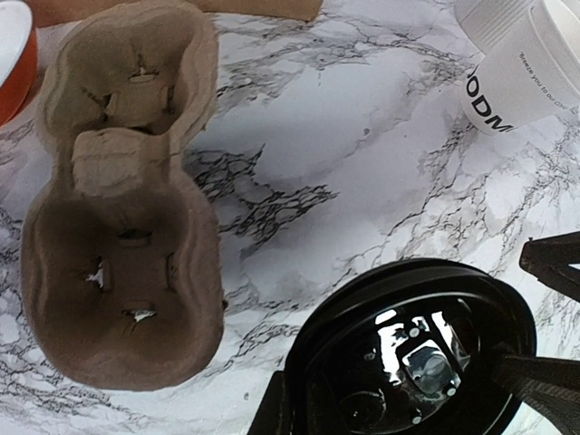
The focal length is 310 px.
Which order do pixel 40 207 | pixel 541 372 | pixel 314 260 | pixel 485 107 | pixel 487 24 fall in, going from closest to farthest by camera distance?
pixel 541 372 → pixel 40 207 → pixel 314 260 → pixel 485 107 → pixel 487 24

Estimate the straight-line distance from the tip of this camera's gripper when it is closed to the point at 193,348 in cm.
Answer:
5.3

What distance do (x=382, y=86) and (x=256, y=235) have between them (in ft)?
0.51

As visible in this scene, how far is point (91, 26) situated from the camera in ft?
0.43

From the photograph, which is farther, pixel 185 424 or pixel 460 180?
pixel 460 180

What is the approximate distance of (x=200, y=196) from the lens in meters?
0.13

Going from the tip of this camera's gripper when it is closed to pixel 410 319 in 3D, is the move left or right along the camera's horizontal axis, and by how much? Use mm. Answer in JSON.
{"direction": "right", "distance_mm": 35}

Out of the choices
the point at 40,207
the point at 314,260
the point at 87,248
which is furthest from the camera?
the point at 314,260

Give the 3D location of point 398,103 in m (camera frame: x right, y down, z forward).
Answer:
(0.083, -0.096, 0.225)

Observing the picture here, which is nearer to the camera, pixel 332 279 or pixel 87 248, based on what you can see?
pixel 87 248

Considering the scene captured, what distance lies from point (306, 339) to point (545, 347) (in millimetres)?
310

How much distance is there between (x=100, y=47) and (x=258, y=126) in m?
0.12

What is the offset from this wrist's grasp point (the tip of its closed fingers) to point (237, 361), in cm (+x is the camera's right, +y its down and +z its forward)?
(-3.6, 3.2, 8.1)

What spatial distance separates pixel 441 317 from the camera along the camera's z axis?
90 millimetres

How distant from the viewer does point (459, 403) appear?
0.307ft

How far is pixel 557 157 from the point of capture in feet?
0.89

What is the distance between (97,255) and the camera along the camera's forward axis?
15.3 centimetres

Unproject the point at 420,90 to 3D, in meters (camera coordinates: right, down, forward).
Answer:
(0.108, -0.115, 0.233)

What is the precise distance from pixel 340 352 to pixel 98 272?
5.80 inches

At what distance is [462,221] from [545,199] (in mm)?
139

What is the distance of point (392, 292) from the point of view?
0.08 meters

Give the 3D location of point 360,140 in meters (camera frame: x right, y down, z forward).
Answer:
(0.046, -0.059, 0.212)

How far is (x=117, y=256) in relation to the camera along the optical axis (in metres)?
0.16

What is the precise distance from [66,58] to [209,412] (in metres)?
0.24

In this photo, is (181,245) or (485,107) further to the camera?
(485,107)

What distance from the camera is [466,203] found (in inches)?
8.83

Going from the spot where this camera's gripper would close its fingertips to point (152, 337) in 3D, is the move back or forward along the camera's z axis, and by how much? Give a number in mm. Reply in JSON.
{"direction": "forward", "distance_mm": 42}
